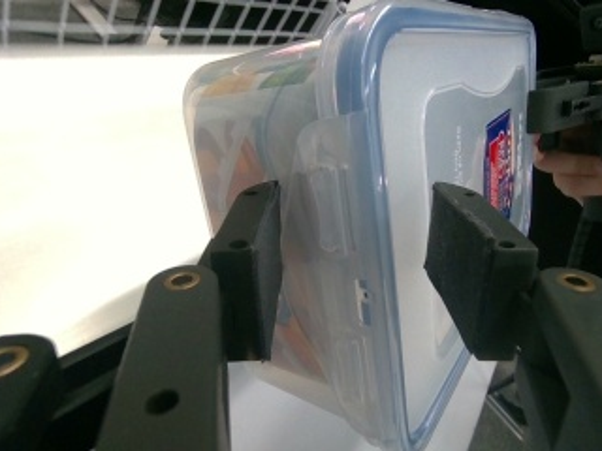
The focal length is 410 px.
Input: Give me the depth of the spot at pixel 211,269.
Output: Depth: 7.7 centimeters.
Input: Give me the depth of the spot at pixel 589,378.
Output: Depth: 5.1 centimeters.
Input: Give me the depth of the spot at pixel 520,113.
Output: Depth: 22.4 centimeters.
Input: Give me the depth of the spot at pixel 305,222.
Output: Depth: 11.0 centimeters.
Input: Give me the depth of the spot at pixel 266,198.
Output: Depth: 9.9 centimeters.
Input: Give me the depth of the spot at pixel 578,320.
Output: Depth: 5.9 centimeters.
